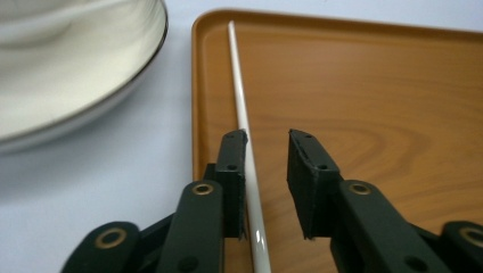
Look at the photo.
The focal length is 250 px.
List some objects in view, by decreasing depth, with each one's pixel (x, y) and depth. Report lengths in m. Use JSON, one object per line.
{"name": "brown wooden tray", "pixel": [399, 109], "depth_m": 0.181}
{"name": "white bowl", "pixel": [50, 89], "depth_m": 0.139}
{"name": "white spoon", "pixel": [43, 25], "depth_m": 0.136}
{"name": "white chopstick", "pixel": [261, 262], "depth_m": 0.107}

